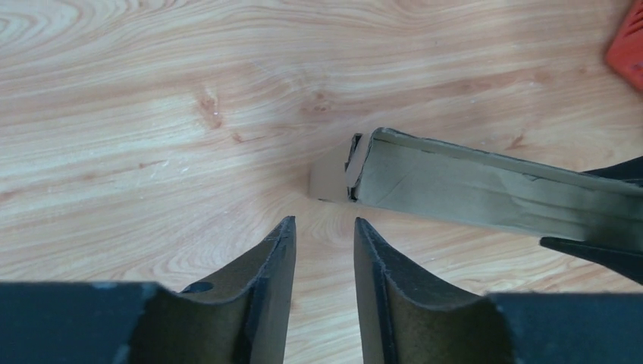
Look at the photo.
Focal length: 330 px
In the depth comparison of the spot at pixel column 332, row 232 and the paper box near column 485, row 186, the closer one is the paper box near column 485, row 186.
The spot at pixel column 92, row 61 sits 24.9 centimeters from the camera.
Of the spot at pixel column 619, row 40 and the spot at pixel column 27, row 230, the camera is closer to the spot at pixel column 27, row 230.
From the viewpoint of this photo, the spot at pixel column 158, row 54 is 25.8 centimeters away.
From the spot at pixel column 18, row 174 to the paper box near column 485, row 186 it is 31.3 centimeters.
In camera coordinates, the spot at pixel column 18, row 174 has a depth of 23.7 centimeters.
Seen from the camera, the spot at pixel column 344, row 79 lies at a depth of 28.5 centimeters.
Straight-line distance, the spot at pixel column 92, row 61 to the spot at pixel column 619, row 40: 47.3 centimeters.
